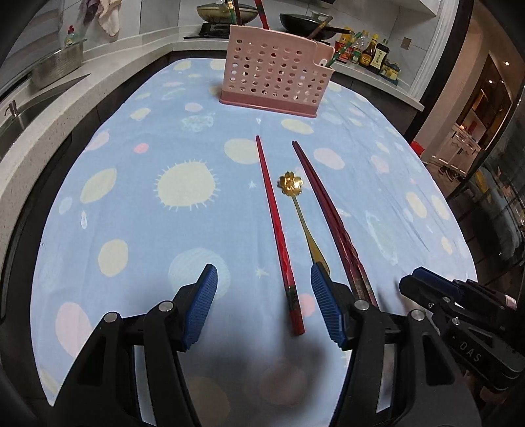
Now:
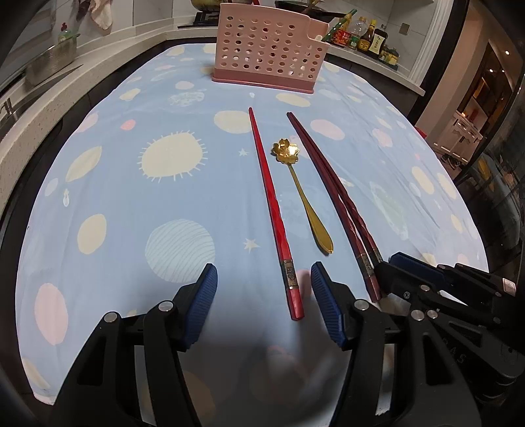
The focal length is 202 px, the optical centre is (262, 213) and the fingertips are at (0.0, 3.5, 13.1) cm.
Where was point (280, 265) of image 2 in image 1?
[286, 290]
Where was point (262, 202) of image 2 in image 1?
[270, 234]
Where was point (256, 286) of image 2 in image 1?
[265, 308]
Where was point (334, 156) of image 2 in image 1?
[333, 186]
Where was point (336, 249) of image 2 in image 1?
[332, 275]
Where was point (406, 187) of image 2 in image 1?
[399, 213]
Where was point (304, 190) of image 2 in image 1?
[306, 222]
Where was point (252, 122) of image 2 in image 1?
[259, 152]
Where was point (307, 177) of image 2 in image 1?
[309, 209]
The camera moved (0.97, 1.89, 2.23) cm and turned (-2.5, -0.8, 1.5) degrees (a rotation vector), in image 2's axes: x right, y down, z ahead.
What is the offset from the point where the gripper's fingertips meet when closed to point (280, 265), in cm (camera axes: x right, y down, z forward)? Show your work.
In image 1: (286, 290)
Lens distortion: too large to triangulate
Depth: about 13.1 cm
Right of the camera = (x - centre x) * depth / focal length = (280 - 262) * 13.1 / 202 = 1.2 cm
Down from the camera = (y - centre y) * depth / focal length = (265 - 213) * 13.1 / 202 = 3.4 cm
Offset = (right, down, depth) - fingertips = (1.2, 3.4, 13.1) - (0.0, 3.5, 13.1) = (1.2, -0.1, 0.0) cm
Between the fingers? yes
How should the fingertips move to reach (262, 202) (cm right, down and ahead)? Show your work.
In image 1: (270, 234)
Lens distortion: small
Corrected for the turn = (270, 234) rotated by (2.5, 0.8, -1.5) degrees = (273, 225)
Shift in y = 225 - 202 = 23 px
Pixels from centre = 225 - 213 = 12 px
Depth = (focal length * move down - pixels from centre * move ahead) / shift = (202 * 1.89 - 12 * 2.23) / 23 = (381.78 - 26.76) / 23 = 355.02 / 23 = 15.4 cm
Right of the camera = (x - centre x) * depth / focal length = (262 - 262) * 15.4 / 202 = 0.0 cm
Down from the camera = (y - centre y) * depth / focal length = (202 - 213) * 15.4 / 202 = -0.8 cm
Offset = (right, down, depth) - fingertips = (0.0, -0.8, 15.4) - (0.0, 3.5, 13.1) = (0.0, -4.3, 2.3) cm
Between the fingers? no
